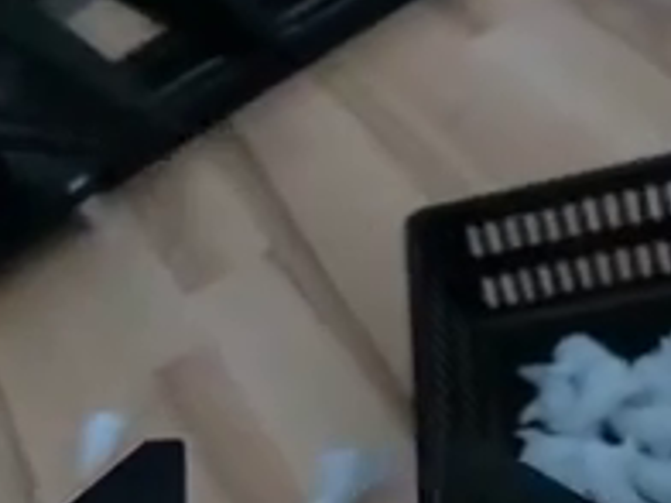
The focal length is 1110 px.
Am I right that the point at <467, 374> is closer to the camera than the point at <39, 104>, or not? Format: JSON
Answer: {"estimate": false}
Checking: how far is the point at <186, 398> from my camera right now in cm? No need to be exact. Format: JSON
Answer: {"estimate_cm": 46}
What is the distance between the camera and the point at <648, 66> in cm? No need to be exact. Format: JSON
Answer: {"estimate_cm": 51}
